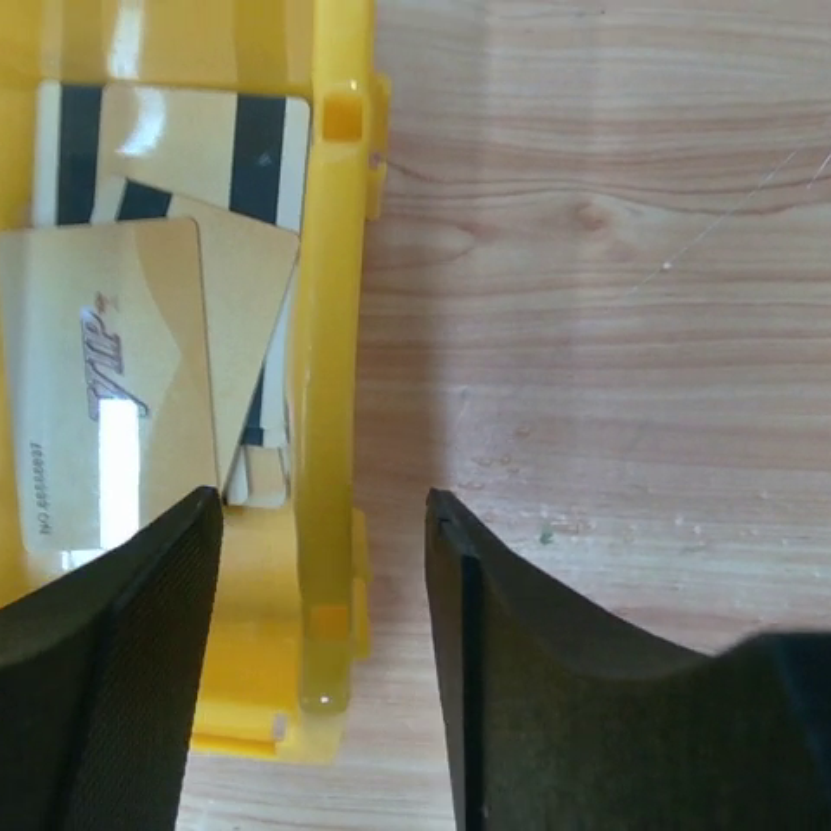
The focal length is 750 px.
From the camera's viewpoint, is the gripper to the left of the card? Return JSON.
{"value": false}
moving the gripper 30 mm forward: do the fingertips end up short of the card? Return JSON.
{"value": true}
